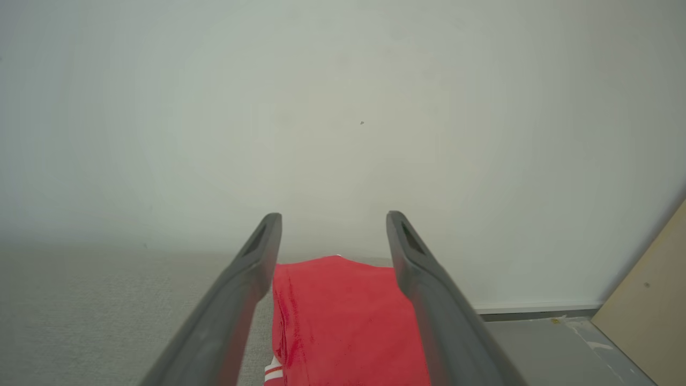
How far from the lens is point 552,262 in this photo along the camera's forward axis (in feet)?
2.234

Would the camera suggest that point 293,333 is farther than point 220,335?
Yes

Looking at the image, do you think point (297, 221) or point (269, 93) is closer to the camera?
point (269, 93)

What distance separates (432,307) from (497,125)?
54.9 cm

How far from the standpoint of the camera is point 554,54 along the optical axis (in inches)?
17.95

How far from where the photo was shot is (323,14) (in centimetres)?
38.9

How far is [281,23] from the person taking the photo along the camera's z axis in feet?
1.269

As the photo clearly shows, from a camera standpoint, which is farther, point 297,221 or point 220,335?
point 297,221

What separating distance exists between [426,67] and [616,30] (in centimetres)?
36.1

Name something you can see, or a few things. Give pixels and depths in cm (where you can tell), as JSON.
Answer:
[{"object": "garment", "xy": [343, 317], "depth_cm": 26.8}, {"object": "tan board", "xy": [643, 311]}]

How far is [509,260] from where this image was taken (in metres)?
0.656

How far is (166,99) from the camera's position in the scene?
0.410 metres

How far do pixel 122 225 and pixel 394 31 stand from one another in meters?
0.601

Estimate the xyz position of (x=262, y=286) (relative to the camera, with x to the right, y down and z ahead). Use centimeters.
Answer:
(-2.6, 2.4, 8.5)

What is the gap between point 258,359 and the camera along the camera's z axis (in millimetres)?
264

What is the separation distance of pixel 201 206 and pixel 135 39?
27.7 centimetres

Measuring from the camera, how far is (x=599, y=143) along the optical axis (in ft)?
1.797

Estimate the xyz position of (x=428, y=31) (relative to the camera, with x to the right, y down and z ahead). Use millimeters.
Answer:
(137, -296, 417)
